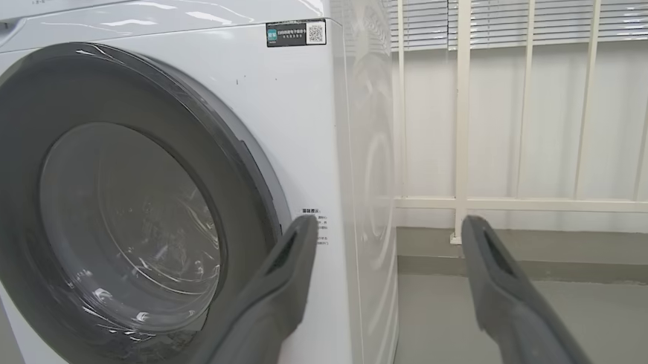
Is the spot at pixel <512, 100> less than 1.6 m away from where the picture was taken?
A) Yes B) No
A)
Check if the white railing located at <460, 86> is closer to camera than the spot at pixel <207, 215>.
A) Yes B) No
B)
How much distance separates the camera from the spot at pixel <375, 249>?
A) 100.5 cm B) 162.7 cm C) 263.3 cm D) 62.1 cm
D)
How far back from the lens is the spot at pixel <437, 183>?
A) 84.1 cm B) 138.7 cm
B)
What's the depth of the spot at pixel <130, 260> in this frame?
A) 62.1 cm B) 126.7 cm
A)
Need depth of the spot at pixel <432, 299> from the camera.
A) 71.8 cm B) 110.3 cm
B)
